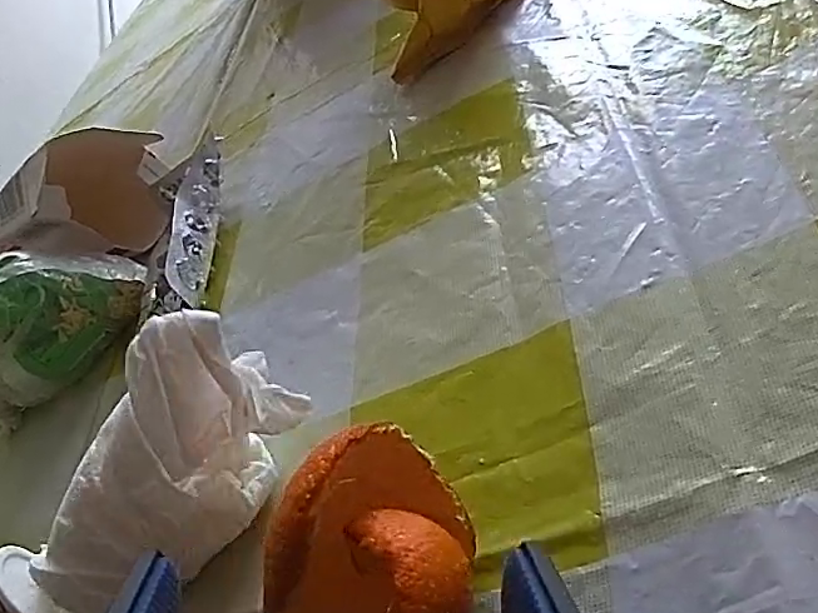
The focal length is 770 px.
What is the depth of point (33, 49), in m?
0.98
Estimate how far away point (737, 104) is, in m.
0.17
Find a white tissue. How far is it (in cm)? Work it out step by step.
Pixel: (177, 473)
Opposite edges: (92, 440), (253, 517)
Apparent size = sqrt((253 - 92)**2 + (517 - 440)**2) = 178 px
Real size ~ 4.1 cm
Distance = focal length * real size / apparent size = 770 * 4.1 / 178 = 17.7 cm
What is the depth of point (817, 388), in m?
0.11
